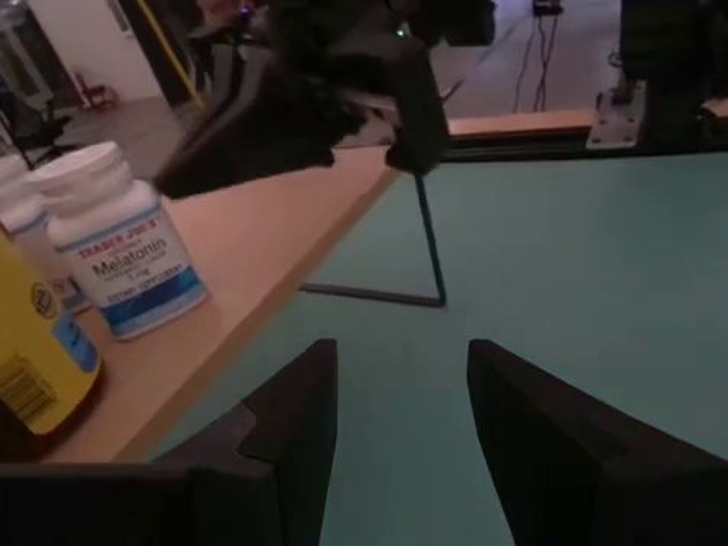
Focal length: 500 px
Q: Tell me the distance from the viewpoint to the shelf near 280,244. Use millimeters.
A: 295 mm
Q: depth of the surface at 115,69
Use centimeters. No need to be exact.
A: 419 cm
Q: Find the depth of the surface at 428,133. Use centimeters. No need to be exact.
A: 20 cm
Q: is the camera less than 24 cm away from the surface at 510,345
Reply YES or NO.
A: NO
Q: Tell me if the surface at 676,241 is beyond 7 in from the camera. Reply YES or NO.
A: YES
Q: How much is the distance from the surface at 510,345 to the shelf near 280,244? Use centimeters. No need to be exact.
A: 20 cm
